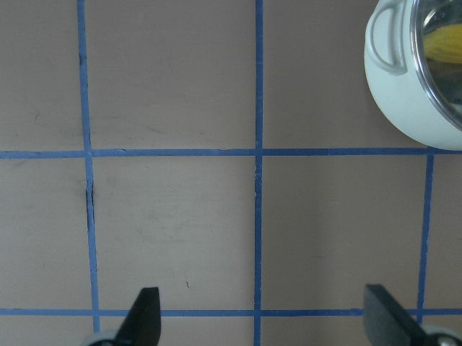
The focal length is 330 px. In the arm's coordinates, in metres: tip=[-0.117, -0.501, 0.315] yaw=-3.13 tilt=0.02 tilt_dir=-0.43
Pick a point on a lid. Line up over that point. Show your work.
Lid: pixel (435, 18)
Where the gripper would land: (245, 193)
Error right in the picture: about 0.230 m
Error up in the picture: about 0.217 m
Picture right, in the arm's axes = (cos(yaw), sin(yaw)) = (cos(-3.13), sin(-3.13)) = (-1.000, -0.012)
Picture up, in the arm's axes = (-sin(yaw), cos(yaw)) = (0.012, -1.000)
Move = error right * picture right + error up * picture up = 0.230 * (-1.000, -0.012) + 0.217 * (0.012, -1.000) = (-0.227, -0.220) m
Goal = tip + move = (-0.117, -0.501) + (-0.227, -0.220) = (-0.344, -0.721) m
Distance to move = sqrt((-0.227)^2 + (-0.220)^2) = 0.316 m
Already lined up (within 0.02 m)? 0.316 >= 0.02, so no
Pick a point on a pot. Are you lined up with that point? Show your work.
Pot: pixel (413, 50)
Where the gripper would land: (245, 193)
Error right in the picture: about 0.159 m
Error up in the picture: about 0.158 m
Picture right, in the arm's axes = (cos(yaw), sin(yaw)) = (cos(-3.13), sin(-3.13)) = (-1.000, -0.012)
Picture up, in the arm's axes = (-sin(yaw), cos(yaw)) = (0.012, -1.000)
Move = error right * picture right + error up * picture up = 0.159 * (-1.000, -0.012) + 0.158 * (0.012, -1.000) = (-0.157, -0.160) m
Goal = tip + move = (-0.117, -0.501) + (-0.157, -0.160) = (-0.274, -0.661) m
Distance to move = sqrt((-0.157)^2 + (-0.160)^2) = 0.224 m
Lined up (within 0.02 m)? 0.224 >= 0.02, so no
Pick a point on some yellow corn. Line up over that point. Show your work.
Yellow corn: pixel (443, 42)
Where the gripper would land: (245, 193)
Error right in the picture: about 0.218 m
Error up in the picture: about 0.178 m
Picture right, in the arm's axes = (cos(yaw), sin(yaw)) = (cos(-3.13), sin(-3.13)) = (-1.000, -0.012)
Picture up, in the arm's axes = (-sin(yaw), cos(yaw)) = (0.012, -1.000)
Move = error right * picture right + error up * picture up = 0.218 * (-1.000, -0.012) + 0.178 * (0.012, -1.000) = (-0.216, -0.181) m
Goal = tip + move = (-0.117, -0.501) + (-0.216, -0.181) = (-0.333, -0.682) m
Distance to move = sqrt((-0.216)^2 + (-0.181)^2) = 0.282 m
Already lined up (within 0.02 m)? 0.282 >= 0.02, so no
